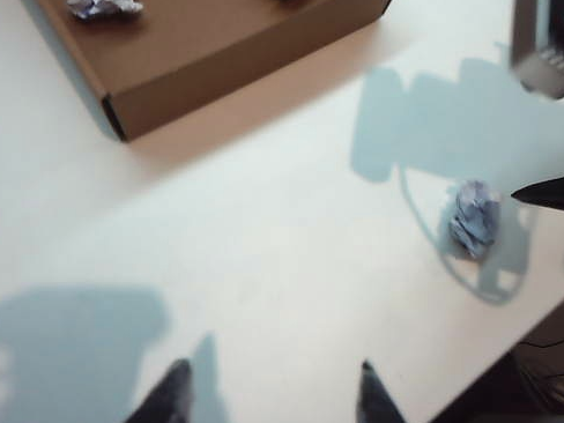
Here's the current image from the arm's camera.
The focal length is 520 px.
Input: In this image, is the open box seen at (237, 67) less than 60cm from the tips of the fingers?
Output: Yes.
